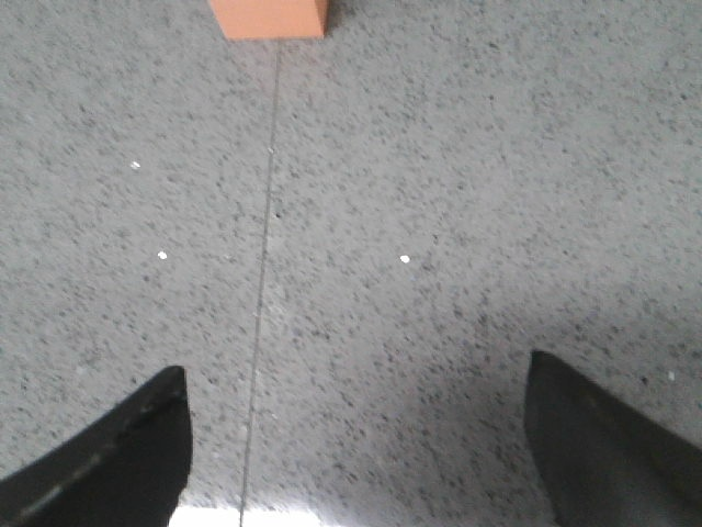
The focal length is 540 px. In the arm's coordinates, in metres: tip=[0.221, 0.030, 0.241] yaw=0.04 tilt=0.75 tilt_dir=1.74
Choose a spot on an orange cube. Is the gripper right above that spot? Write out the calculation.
Orange cube: pixel (245, 19)
Spot straight below the gripper: (399, 434)
Offset right in the image ≈ -0.075 m
Offset up in the image ≈ 0.229 m
Image right, in the arm's axes = (cos(yaw), sin(yaw)) = (cos(0.04), sin(0.04)) = (0.999, 0.040)
Image up, in the arm's axes = (-sin(yaw), cos(yaw)) = (-0.040, 0.999)
Move = offset right · image right + offset up · image up = -0.075 · (0.999, 0.040) + 0.229 · (-0.040, 0.999) = (-0.084, 0.226) m
Goal = tip + move = (0.221, 0.030) + (-0.084, 0.226) = (0.137, 0.256) m
Distance to move = √((-0.084)² + 0.226²) = 0.241 m
Lined up (within 0.02 m)? 0.241 ≥ 0.02, so no
